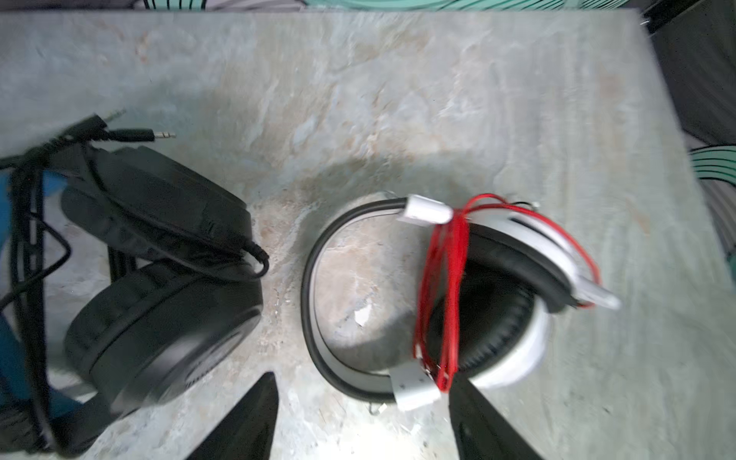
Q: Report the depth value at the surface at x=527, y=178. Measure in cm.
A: Roughly 31.9 cm from the viewpoint.
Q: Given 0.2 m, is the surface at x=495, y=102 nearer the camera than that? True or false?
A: false
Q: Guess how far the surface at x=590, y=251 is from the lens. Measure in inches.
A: Depth: 12.8 in.
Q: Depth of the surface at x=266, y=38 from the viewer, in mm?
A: Depth: 266 mm.
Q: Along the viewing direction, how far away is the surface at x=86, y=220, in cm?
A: About 13.6 cm from the camera.
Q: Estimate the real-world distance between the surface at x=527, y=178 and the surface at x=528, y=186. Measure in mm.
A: Roughly 10 mm.
